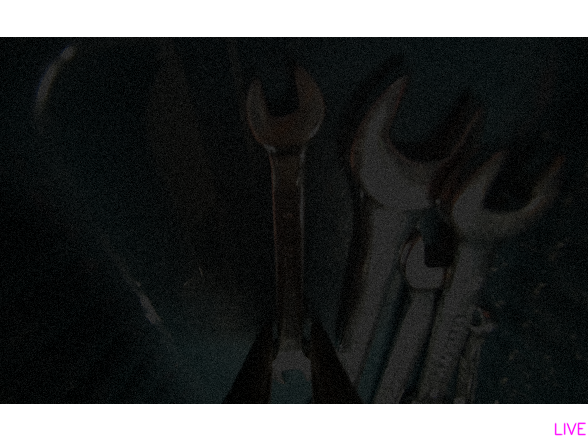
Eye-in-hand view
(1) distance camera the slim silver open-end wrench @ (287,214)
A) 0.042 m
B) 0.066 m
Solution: B
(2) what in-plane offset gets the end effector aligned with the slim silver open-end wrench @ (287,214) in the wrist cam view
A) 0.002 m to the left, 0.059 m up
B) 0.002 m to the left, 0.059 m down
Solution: A
